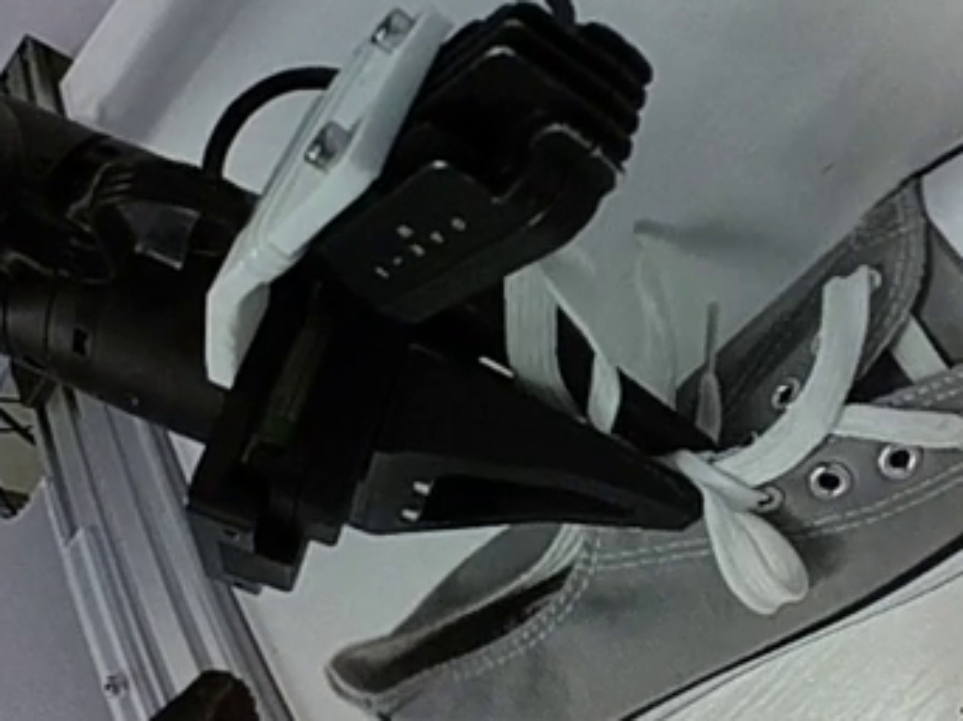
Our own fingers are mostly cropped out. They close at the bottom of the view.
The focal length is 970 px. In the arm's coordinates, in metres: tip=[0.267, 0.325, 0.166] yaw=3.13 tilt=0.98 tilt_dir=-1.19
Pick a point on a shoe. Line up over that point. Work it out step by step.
Shoe: pixel (955, 370)
Going straight down, the gripper lands at: (940, 656)
Offset right in the picture ~ 0.014 m
Offset up in the picture ~ 0.071 m
Picture right, in the arm's axes = (cos(yaw), sin(yaw)) = (cos(3.13), sin(3.13)) = (-1.000, 0.012)
Picture up, in the arm's axes = (-sin(yaw), cos(yaw)) = (-0.012, -1.000)
Move = offset right * picture right + offset up * picture up = 0.014 * (-1.000, 0.012) + 0.071 * (-0.012, -1.000) = (-0.015, -0.071) m
New position = tip + move = (0.267, 0.325) + (-0.015, -0.071) = (0.252, 0.254) m
Distance to move = sqrt((-0.015)**2 + (-0.071)**2) = 0.073 m
Lined up to begin with (within 0.02 m)? 0.073 >= 0.02, so no
